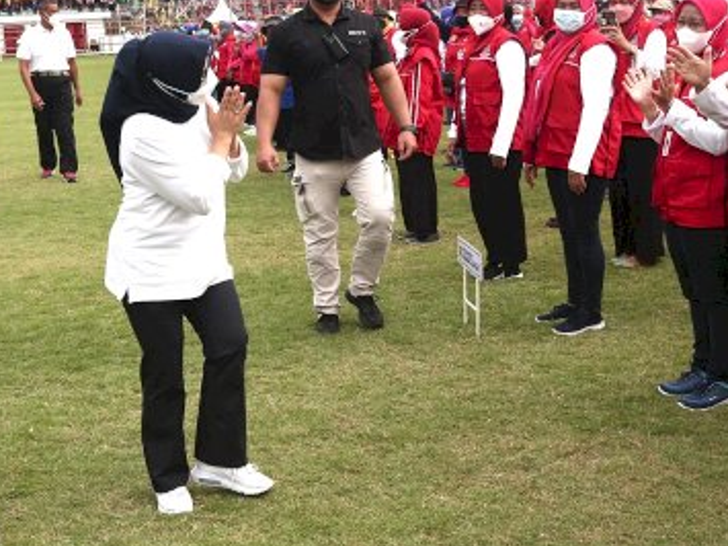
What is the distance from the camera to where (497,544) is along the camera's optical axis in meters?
4.38

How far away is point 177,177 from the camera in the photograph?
446 centimetres

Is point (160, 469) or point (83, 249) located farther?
point (83, 249)

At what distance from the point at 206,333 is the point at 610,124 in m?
3.62

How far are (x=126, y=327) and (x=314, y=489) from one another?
9.80ft

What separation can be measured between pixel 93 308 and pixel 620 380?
357 cm

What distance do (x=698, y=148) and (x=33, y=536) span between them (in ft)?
10.7

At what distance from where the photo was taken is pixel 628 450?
531 centimetres

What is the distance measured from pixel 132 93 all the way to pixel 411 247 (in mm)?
5644

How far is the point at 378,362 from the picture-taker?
22.1 feet

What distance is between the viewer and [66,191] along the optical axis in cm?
1349

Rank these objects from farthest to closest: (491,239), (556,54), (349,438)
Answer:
(491,239), (556,54), (349,438)

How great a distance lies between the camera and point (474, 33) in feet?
30.6

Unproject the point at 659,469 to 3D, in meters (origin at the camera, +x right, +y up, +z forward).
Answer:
(1.18, -0.79, 5.10)

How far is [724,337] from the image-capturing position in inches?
230

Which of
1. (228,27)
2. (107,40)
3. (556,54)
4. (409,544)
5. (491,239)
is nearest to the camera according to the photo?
(409,544)

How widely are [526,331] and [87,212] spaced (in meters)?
6.13

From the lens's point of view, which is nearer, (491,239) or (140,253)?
(140,253)

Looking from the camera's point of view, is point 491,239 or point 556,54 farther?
point 491,239

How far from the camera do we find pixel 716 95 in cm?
499

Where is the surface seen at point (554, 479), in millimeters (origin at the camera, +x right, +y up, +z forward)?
(751, -815, 5001)

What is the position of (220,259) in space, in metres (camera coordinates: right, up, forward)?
(-0.55, 0.05, 4.73)

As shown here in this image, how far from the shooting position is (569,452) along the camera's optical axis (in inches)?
209
